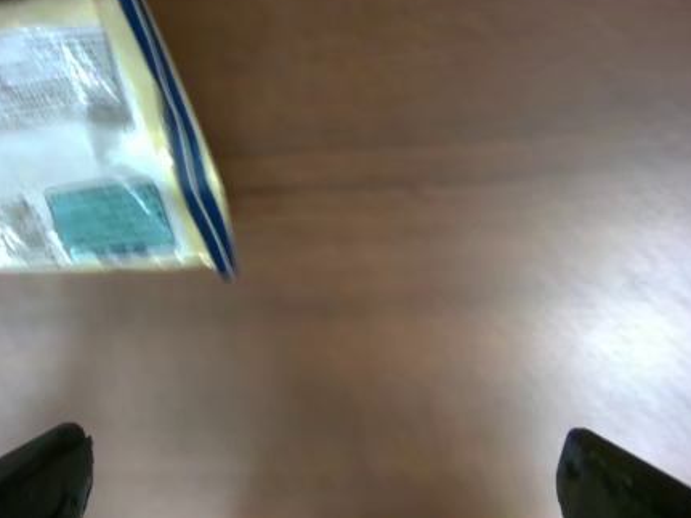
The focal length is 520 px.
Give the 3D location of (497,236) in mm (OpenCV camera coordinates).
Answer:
(75, -11, 260)

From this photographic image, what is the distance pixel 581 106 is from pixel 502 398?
0.541ft

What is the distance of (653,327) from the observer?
10.88 inches

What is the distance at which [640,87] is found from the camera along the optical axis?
0.226 m

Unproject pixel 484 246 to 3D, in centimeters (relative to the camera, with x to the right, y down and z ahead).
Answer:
(6.9, -0.6, 26.3)

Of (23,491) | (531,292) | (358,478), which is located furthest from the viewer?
(358,478)

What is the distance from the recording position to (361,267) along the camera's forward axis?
0.895 feet

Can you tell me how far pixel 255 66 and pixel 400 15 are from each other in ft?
0.218

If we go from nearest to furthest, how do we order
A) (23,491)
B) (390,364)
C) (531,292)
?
(23,491) < (531,292) < (390,364)

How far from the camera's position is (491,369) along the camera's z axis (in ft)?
0.970

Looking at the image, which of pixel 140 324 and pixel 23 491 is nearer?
pixel 23 491

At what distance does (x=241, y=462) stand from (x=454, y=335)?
17.0 cm

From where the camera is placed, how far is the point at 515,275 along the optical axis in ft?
0.881

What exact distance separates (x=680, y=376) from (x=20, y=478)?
0.317 m

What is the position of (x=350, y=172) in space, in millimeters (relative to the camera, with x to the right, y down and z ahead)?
(2, -42, 251)

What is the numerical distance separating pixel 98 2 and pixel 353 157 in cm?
12.3

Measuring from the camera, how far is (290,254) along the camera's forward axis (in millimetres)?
273

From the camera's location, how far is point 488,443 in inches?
12.62

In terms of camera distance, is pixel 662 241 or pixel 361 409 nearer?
pixel 662 241

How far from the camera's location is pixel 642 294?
0.881ft

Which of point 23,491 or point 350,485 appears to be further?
point 350,485

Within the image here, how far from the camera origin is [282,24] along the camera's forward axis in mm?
224

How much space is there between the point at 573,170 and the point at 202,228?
17.3 centimetres
